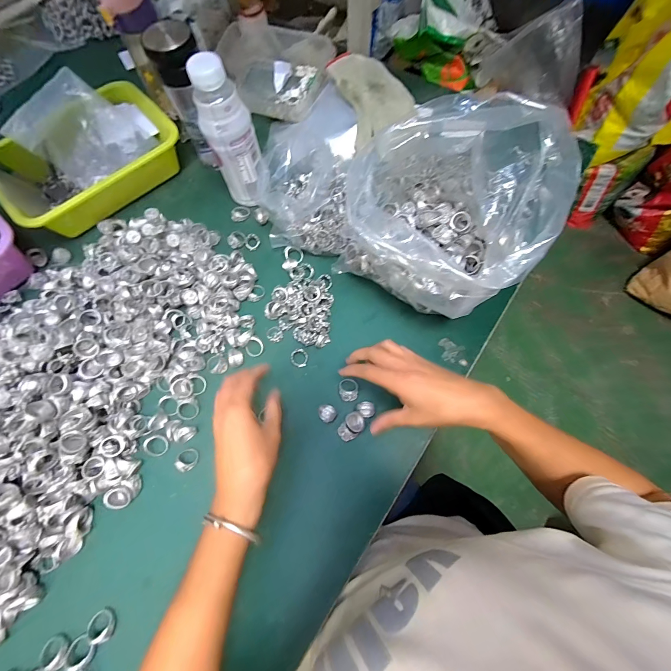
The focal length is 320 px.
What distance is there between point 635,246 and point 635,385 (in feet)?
2.169

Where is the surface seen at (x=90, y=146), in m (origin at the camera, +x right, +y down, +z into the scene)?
(-0.389, -0.300, 0.503)

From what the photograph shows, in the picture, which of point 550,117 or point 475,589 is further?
point 550,117

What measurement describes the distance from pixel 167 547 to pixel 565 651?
0.394 meters

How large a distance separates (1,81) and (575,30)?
1490 millimetres

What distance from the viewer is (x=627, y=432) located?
1.104m

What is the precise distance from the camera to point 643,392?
42.79 inches

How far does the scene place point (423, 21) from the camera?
111.1 centimetres

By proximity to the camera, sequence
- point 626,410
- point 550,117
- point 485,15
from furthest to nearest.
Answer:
point 485,15 → point 626,410 → point 550,117

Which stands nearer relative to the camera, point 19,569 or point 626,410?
point 19,569

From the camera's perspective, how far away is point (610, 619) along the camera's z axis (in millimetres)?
165

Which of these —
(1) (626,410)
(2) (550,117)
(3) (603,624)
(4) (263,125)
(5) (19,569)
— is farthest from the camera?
(1) (626,410)

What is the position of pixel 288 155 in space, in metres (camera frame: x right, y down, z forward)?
(-0.073, -0.275, 0.485)

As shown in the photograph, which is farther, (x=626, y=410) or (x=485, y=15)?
(x=485, y=15)

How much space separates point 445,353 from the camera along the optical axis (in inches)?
17.06

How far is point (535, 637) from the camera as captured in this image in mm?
170

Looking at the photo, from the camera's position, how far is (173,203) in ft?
1.732

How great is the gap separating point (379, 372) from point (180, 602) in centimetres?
25.3

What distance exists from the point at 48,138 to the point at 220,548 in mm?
633

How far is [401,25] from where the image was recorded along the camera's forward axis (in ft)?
4.081

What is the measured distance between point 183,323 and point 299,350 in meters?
0.176

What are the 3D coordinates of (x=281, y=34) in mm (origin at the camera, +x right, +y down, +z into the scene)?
(-105, -578, 610)

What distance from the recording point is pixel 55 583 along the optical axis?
0.358m
